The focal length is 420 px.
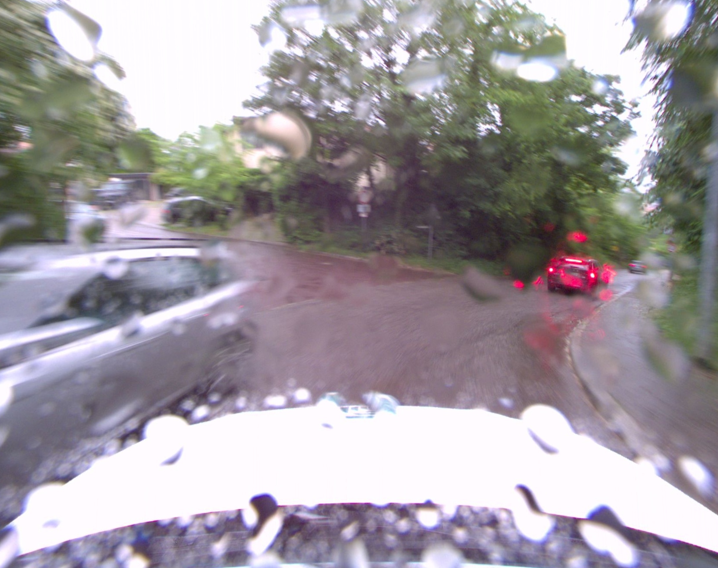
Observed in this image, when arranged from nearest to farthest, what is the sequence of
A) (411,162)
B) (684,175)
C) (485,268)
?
(684,175) → (411,162) → (485,268)

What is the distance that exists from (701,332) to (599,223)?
1607 inches

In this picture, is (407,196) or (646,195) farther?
(407,196)

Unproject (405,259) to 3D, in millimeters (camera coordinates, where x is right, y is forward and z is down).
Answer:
(2054, 18628, -1114)

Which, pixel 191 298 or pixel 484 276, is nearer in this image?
pixel 191 298

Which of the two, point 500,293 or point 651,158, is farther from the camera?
point 500,293

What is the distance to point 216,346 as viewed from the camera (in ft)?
12.5

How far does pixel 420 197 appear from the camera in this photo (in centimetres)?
1944

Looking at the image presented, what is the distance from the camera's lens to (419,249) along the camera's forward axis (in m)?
19.5

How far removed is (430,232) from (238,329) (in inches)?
601

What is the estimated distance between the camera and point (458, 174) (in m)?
18.2

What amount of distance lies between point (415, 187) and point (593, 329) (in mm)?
12241

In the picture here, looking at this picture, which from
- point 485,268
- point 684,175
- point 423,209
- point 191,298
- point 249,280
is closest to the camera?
point 191,298

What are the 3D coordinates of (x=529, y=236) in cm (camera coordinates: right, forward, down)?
(1091, 2695, -302)

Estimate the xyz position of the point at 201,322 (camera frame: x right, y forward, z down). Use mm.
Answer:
(-1348, 3640, 315)

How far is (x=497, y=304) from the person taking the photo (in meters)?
11.2

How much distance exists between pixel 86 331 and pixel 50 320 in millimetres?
192

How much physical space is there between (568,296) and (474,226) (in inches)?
235

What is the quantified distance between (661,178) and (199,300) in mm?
9766

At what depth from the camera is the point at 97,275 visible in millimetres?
2764

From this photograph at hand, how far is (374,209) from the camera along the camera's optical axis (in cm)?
1915

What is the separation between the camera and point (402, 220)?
18.8 meters

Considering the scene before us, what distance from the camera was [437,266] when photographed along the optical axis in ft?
61.9
